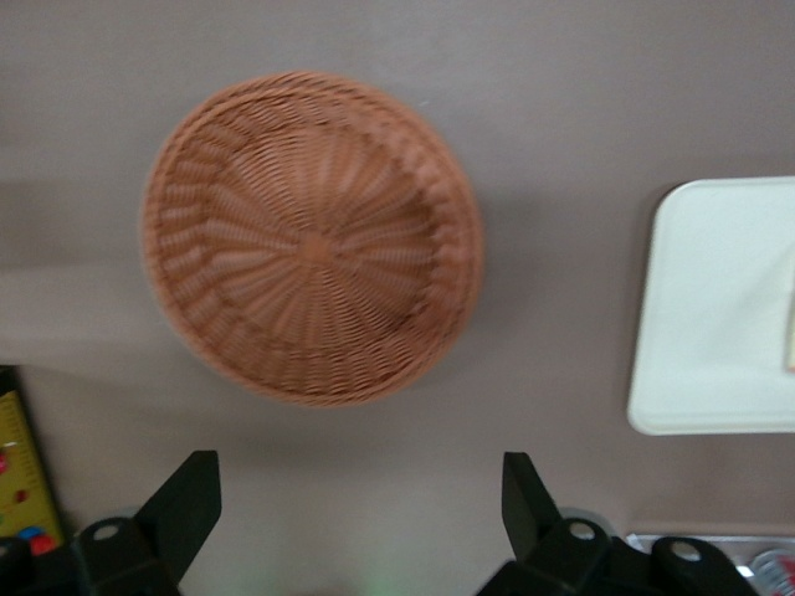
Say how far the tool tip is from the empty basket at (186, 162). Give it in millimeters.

336mm

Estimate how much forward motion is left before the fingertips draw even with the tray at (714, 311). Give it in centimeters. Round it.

31cm

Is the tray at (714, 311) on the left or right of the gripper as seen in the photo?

right

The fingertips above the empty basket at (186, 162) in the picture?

no

